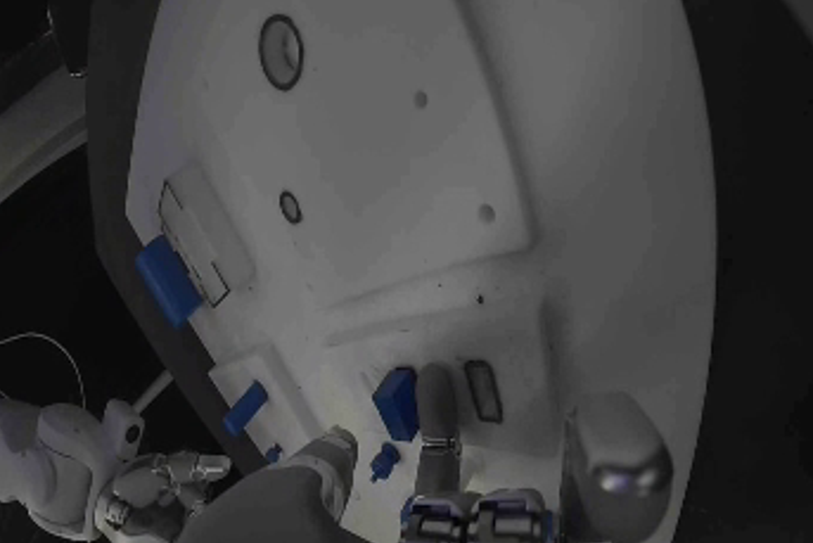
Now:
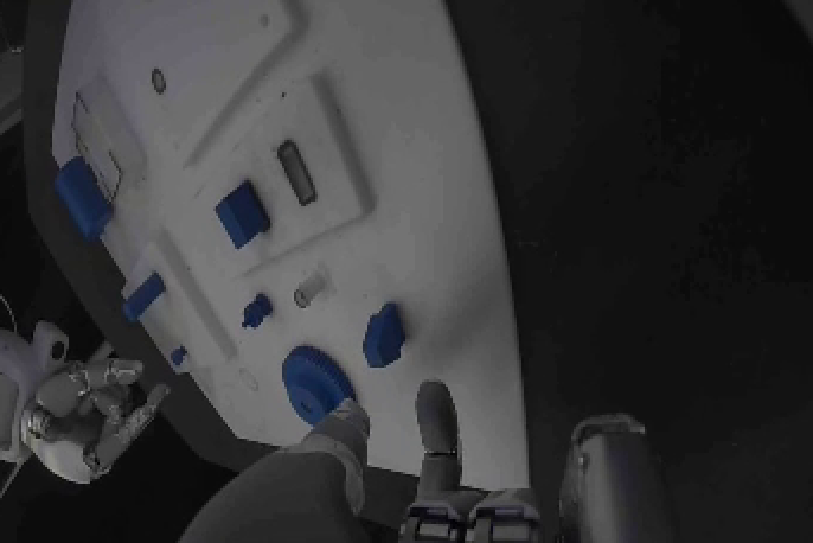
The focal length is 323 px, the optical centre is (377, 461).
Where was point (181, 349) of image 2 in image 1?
[276, 448]
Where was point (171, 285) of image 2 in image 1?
[276, 397]
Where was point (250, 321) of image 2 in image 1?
[379, 474]
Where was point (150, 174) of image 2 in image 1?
[260, 287]
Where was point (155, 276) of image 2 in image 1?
[257, 385]
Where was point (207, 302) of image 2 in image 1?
[318, 423]
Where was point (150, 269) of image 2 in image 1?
[252, 377]
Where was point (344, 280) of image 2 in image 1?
[501, 476]
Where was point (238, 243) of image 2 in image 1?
[398, 438]
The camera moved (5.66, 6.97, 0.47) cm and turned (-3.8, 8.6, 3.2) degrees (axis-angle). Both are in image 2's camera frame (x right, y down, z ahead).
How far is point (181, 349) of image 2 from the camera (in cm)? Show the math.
Match in image 1: (276, 448)
Lens distortion: too large to triangulate
Depth ≈ 28.4 cm
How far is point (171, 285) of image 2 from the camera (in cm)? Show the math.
Match in image 1: (276, 397)
Lens distortion: too large to triangulate
Depth ≈ 22.2 cm
